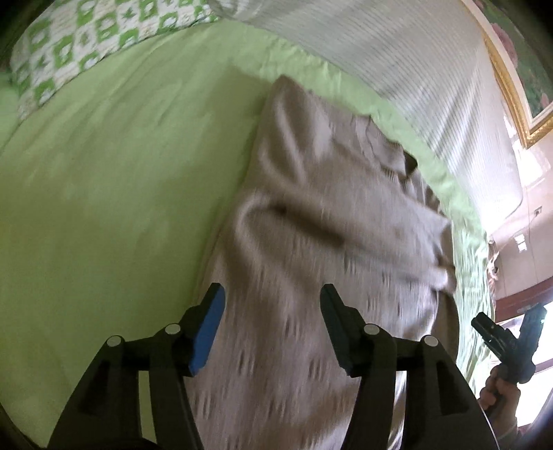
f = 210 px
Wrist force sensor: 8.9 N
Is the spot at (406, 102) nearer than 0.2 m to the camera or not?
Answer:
nope
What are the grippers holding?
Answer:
The grippers aren't holding anything.
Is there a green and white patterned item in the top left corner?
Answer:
Yes, there is.
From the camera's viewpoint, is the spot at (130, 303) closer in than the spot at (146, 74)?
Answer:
yep
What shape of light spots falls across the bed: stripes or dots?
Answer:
Stripes
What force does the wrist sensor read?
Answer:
The wrist force sensor reads 8.9 N.
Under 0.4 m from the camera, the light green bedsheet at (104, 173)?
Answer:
yep
